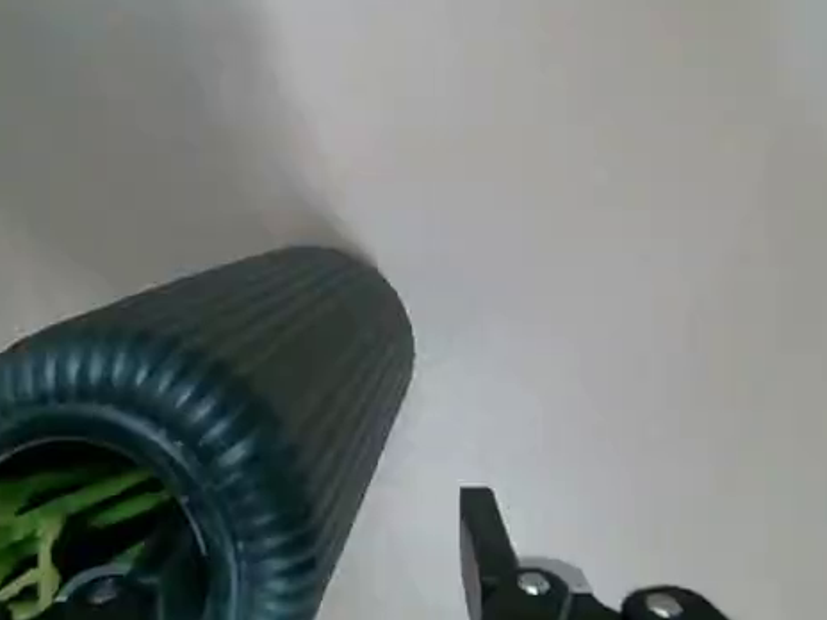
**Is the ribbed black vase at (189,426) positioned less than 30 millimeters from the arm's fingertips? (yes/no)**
no

